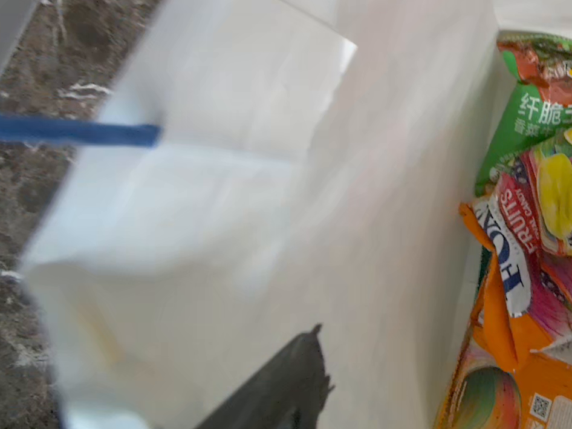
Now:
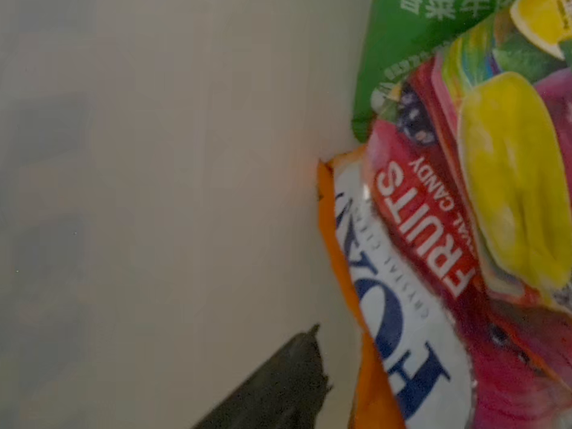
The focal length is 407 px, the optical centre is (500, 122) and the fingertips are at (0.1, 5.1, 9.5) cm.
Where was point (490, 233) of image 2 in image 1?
[546, 214]
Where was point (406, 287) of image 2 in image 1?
[511, 239]
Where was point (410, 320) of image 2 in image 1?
[512, 253]
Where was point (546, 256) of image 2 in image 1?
[566, 220]
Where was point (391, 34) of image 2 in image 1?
[507, 142]
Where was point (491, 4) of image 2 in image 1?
[553, 131]
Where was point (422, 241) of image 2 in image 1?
[516, 226]
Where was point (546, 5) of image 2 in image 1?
out of view
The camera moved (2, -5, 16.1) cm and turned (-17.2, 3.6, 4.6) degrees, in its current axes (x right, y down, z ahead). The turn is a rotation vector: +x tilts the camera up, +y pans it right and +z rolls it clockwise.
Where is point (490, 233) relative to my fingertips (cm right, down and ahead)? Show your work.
Same point in image 1: (546, 214)
Lens distortion: small
Corrected for the turn = (546, 214) rotated by (17.2, -3.6, -4.6) degrees = (522, 87)
Disparity in y = 87 - 233 = -146 px
Pixels from centre = 87 - 122 = -35 px
Depth = (focal length * move down - pixels from centre * move ahead) / disparity = (407 * (-5) - (-35) * 16.1) / (-146) = (-2035 - (-563.5)) / (-146) = -1471.5 / (-146) = 10.1 cm
Right of the camera ~ -0.2 cm
Down from the camera ~ 2.6 cm
Offset = (right, down, depth) - fingertips = (-0.2, 2.6, 10.1) - (0.1, 5.1, 9.5) = (-0.3, -2.5, 0.6) cm
Between the fingers? no
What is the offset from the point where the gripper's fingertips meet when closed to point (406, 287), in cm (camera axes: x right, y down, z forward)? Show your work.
Same point in image 1: (511, 239)
Lens distortion: small
Corrected for the turn = (511, 239) rotated by (17.2, -3.6, -4.6) degrees = (489, 114)
Disparity in y = 114 - 287 = -173 px
Pixels from centre = 114 - 122 = -8 px
Depth = (focal length * move down - pixels from centre * move ahead) / disparity = (407 * (-5) - (-8) * 16.1) / (-173) = (-2035 - (-128.8)) / (-173) = -1906.2 / (-173) = 11.0 cm
Right of the camera ~ -2.5 cm
Down from the camera ~ 4.2 cm
Offset = (right, down, depth) - fingertips = (-2.5, 4.2, 11.0) - (0.1, 5.1, 9.5) = (-2.6, -0.9, 1.5) cm
Between the fingers? no
